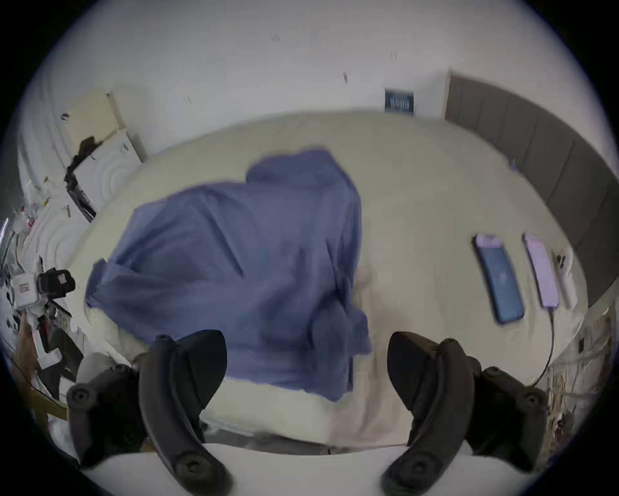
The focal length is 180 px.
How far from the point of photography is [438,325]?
16.8cm

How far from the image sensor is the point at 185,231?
0.298 m

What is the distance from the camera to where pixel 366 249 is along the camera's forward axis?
0.789 ft

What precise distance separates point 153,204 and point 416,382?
608mm

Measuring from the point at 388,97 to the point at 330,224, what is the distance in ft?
3.379

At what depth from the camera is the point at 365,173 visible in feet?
1.124

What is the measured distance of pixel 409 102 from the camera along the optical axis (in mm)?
729

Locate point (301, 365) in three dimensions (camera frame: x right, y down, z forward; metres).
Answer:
(-0.008, 0.120, 0.165)

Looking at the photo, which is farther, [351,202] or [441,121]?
[441,121]

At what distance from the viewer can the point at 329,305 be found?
0.197 m

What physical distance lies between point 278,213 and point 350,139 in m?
0.354

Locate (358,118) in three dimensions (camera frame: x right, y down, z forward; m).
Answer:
(0.202, -0.531, 0.615)

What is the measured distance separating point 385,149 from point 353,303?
408mm

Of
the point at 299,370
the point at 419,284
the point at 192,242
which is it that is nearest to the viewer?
the point at 299,370

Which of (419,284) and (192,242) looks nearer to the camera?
(419,284)

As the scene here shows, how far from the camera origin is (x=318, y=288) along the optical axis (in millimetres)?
210

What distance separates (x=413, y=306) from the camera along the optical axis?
7.35 inches

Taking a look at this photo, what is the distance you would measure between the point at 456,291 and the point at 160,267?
46.5 centimetres

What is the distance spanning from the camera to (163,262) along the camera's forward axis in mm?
261

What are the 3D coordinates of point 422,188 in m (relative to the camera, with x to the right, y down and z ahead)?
(0.220, -0.118, 0.302)

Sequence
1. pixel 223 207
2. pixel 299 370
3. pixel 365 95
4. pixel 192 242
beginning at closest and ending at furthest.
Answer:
pixel 299 370
pixel 192 242
pixel 223 207
pixel 365 95

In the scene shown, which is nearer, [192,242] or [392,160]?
[192,242]

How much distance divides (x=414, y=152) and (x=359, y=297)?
0.421 m
